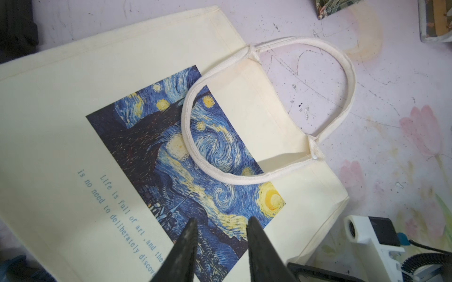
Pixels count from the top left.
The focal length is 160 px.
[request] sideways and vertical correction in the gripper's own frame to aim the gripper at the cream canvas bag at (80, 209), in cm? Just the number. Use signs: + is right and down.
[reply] (-14.0, 4.2)
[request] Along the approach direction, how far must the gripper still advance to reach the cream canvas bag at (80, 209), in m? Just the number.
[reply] 0.047
